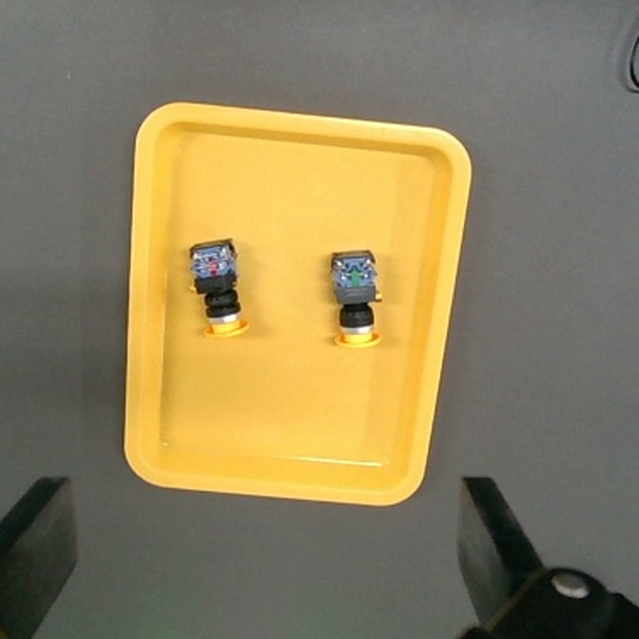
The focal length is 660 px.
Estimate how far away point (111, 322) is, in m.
0.576
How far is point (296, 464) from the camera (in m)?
0.599
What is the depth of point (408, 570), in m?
0.632
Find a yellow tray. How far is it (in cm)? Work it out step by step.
Location: (267, 412)
Edge pixels: (270, 495), (308, 116)
Size in pixels = √((308 - 270)² + (495 - 116)²) = 381 px
True size ≈ 33.1 cm
Distance from the camera = focal length · true size / size in pixels = 660 · 33.1 / 381 = 57.3 cm
